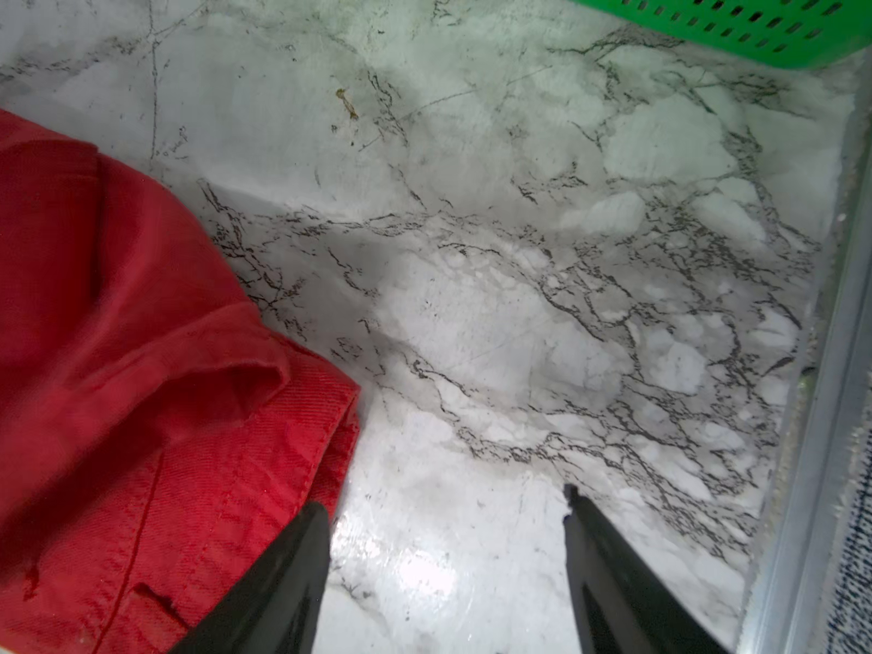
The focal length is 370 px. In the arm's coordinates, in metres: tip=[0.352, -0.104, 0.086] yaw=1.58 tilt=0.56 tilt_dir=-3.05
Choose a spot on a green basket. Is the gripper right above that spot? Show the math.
Green basket: at (783, 32)
Spot straight below the gripper: (455, 448)
Offset right in the image ≈ 0.129 m
Offset up in the image ≈ 0.161 m
Image right, in the arm's axes = (cos(yaw), sin(yaw)) = (cos(1.58), sin(1.58)) = (-0.009, 1.000)
Image up, in the arm's axes = (-sin(yaw), cos(yaw)) = (-1.000, -0.009)
Move = offset right × image right + offset up × image up = 0.129 × (-0.009, 1.000) + 0.161 × (-1.000, -0.009) = (-0.162, 0.128) m
Goal = tip + move = (0.352, -0.104) + (-0.162, 0.128) = (0.190, 0.024) m
Length of the move = √((-0.162)² + 0.128²) = 0.206 m
Lined up (within 0.02 m)? 0.206 ≥ 0.02, so no
